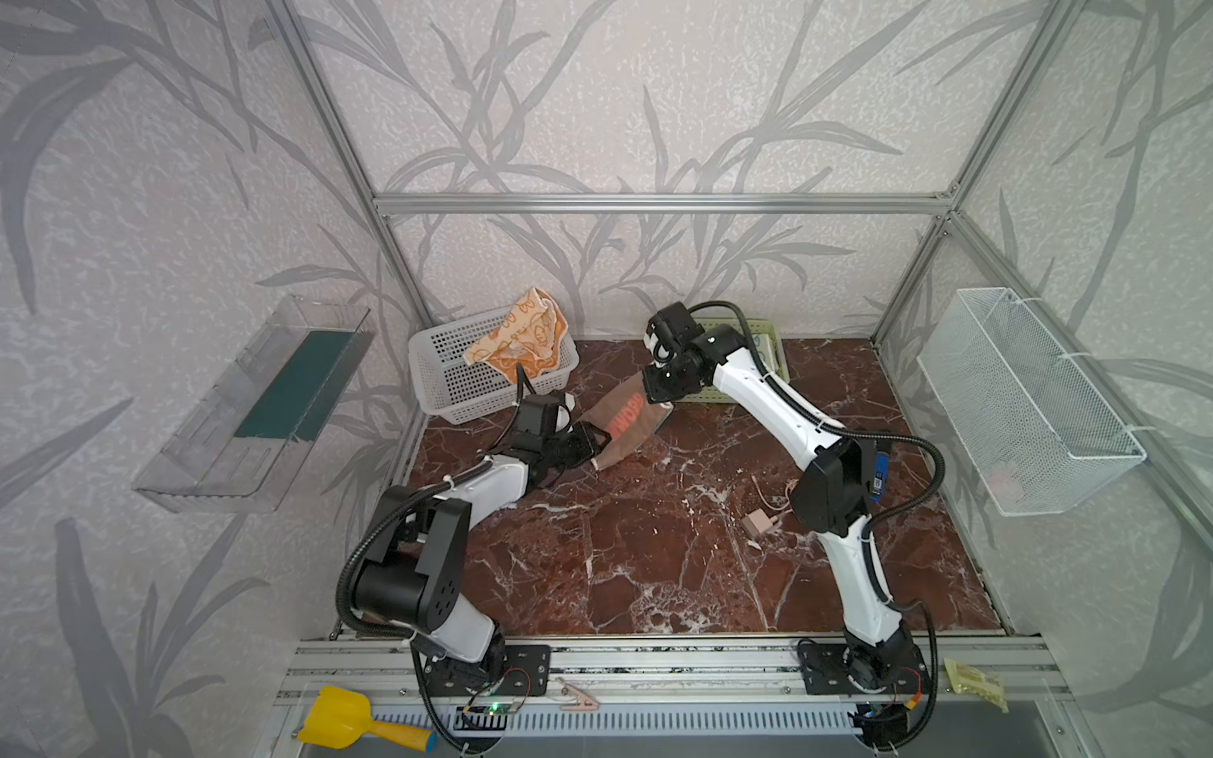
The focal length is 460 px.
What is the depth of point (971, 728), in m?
0.719
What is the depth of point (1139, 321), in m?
0.638
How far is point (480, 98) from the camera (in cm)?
84.1
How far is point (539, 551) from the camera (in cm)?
88.7
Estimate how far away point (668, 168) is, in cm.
94.4
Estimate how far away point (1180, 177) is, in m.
0.591
